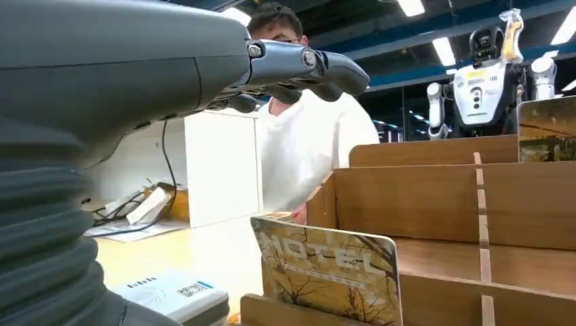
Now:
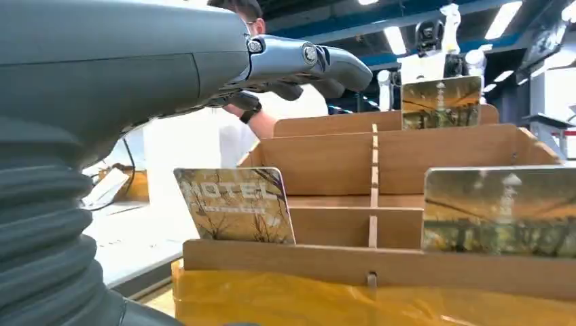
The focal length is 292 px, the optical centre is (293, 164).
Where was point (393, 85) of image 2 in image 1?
[444, 99]
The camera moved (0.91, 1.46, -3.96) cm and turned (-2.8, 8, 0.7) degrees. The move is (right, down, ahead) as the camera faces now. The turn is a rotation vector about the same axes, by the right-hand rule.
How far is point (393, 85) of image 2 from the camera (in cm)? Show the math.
In image 1: (444, 99)
Lens distortion: small
Without the rotation = (444, 99) rotated by (2.8, -8, -0.7) degrees = (396, 87)
Shift in x = 396 - 393 = 3 px, too small to triangulate
Estimated depth ≈ 159.6 cm
